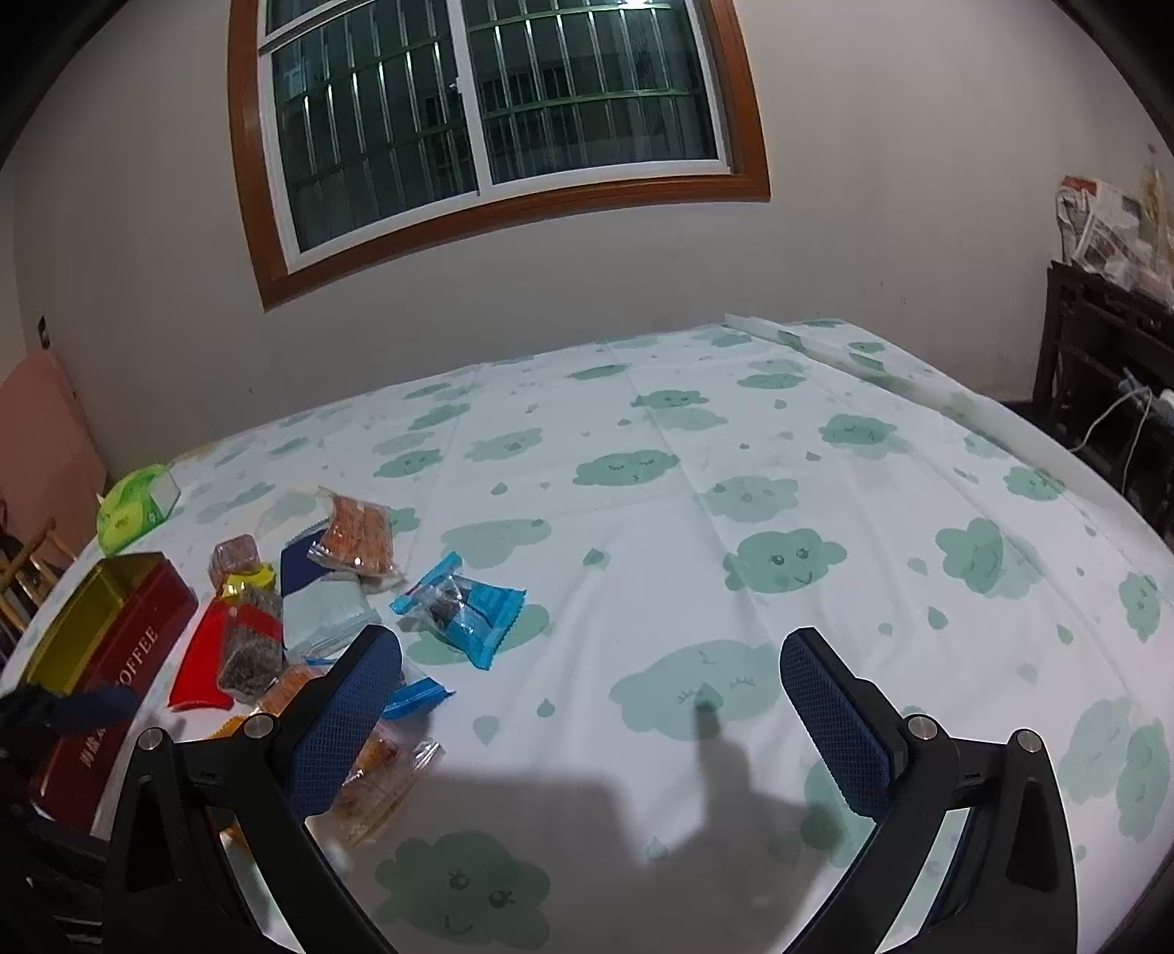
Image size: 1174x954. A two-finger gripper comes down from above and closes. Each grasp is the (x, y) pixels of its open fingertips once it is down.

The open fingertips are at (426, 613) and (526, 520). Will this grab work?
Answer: No

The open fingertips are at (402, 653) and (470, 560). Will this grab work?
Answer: Yes

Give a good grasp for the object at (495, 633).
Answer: [[412, 666], [508, 568]]

